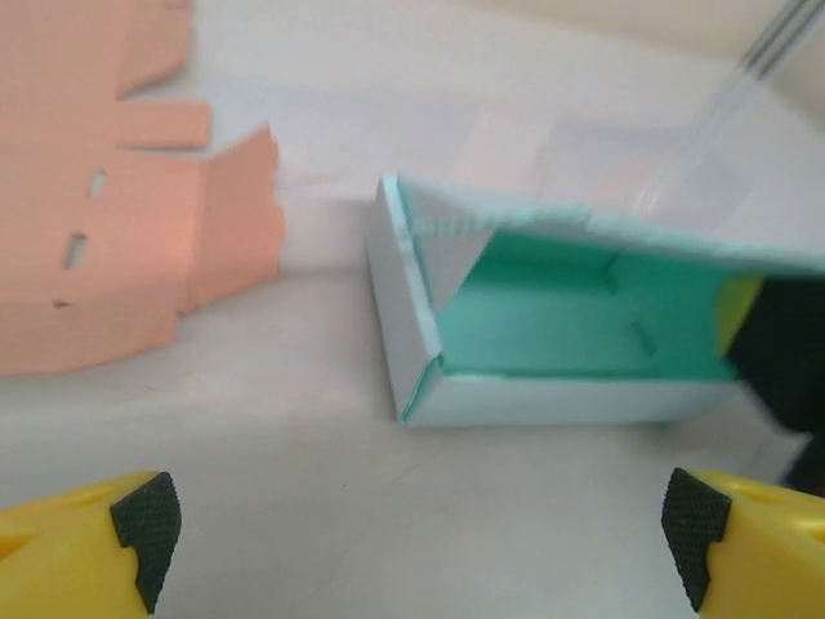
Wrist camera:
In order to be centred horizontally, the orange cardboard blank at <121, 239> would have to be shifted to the right.
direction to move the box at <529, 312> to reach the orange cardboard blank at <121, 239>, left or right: left
